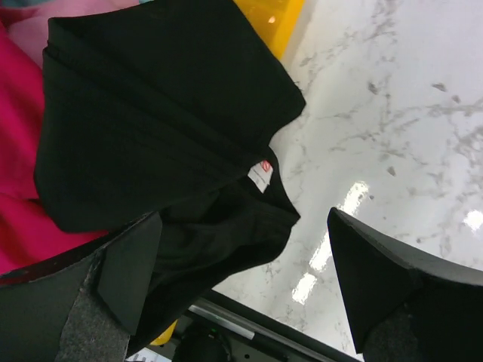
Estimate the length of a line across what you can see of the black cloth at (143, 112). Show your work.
True size: about 17.8 cm
Edges: (42, 131), (295, 86)
Apparent size = sqrt((295 - 42)^2 + (131 - 86)^2) = 257 px
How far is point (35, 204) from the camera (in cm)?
19.2
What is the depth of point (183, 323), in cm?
35.8
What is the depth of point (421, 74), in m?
0.284
